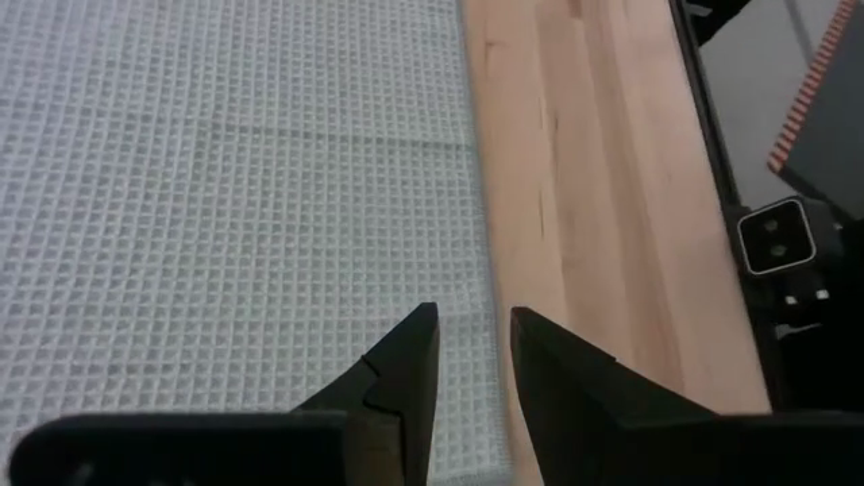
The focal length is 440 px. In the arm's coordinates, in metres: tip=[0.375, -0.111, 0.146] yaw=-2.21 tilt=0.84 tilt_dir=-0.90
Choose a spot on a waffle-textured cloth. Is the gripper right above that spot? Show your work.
Waffle-textured cloth: at (240, 211)
Where the gripper would land: (385, 393)
Error right in the image ≈ -0.085 m
Error up in the image ≈ 0.090 m
Image right, in the arm's axes = (cos(yaw), sin(yaw)) = (cos(-2.21), sin(-2.21)) = (-0.597, -0.803)
Image up, in the arm's axes = (-sin(yaw), cos(yaw)) = (0.803, -0.597)
Move = error right × image right + error up × image up = -0.085 × (-0.597, -0.803) + 0.090 × (0.803, -0.597) = (0.123, 0.015) m
New position = tip + move = (0.375, -0.111) + (0.123, 0.015) = (0.498, -0.096) m
Length of the move = √(0.123² + 0.015²) = 0.124 m
Lined up (within 0.02 m)? 0.124 ≥ 0.02, so no
